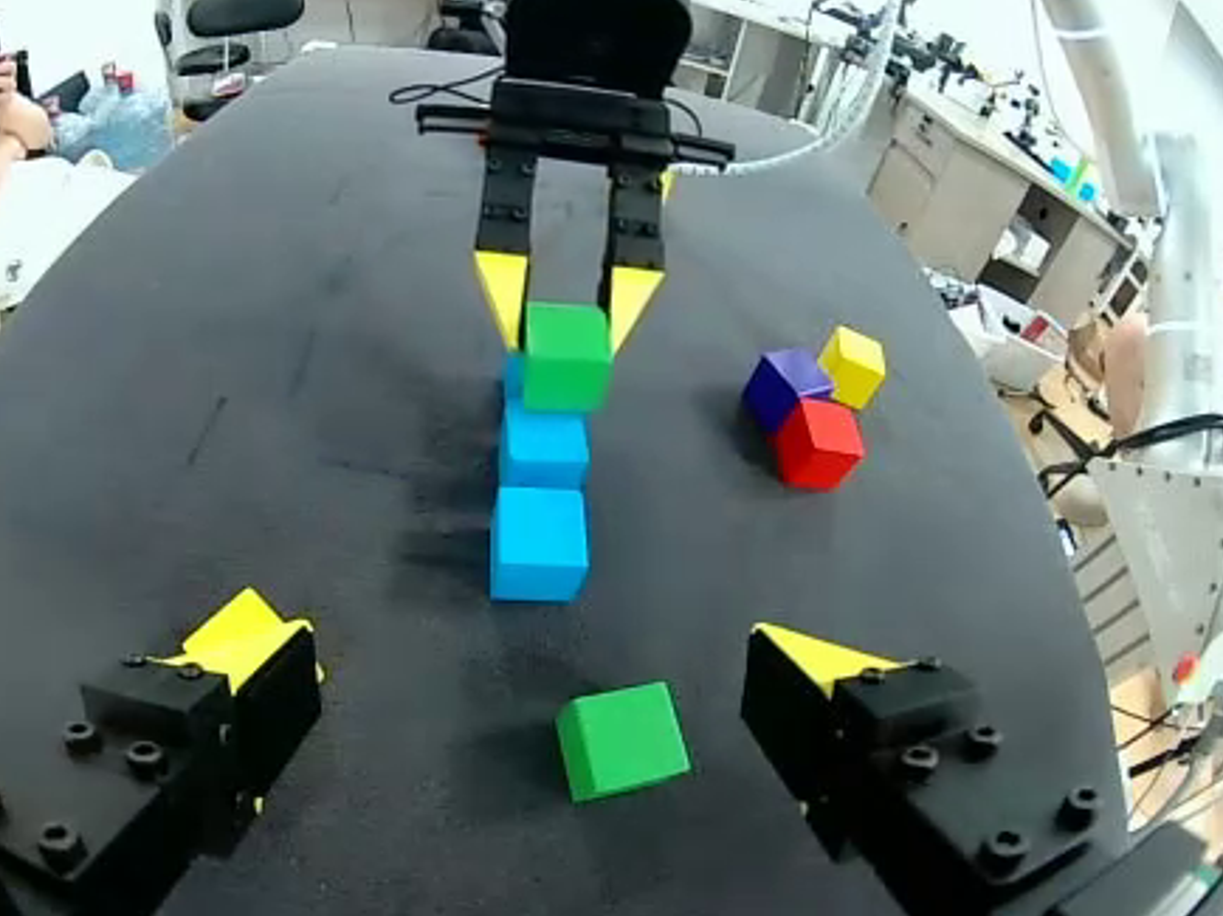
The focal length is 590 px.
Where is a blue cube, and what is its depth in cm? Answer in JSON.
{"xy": [536, 536], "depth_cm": 19.3}
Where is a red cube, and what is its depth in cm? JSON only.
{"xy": [818, 446], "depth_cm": 24.1}
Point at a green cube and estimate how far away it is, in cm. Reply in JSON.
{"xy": [618, 739], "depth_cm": 15.1}
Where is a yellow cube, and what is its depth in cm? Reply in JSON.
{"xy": [849, 359], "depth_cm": 28.8}
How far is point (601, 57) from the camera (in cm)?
19.7
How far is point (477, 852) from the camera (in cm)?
14.6
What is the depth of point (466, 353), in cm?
28.9
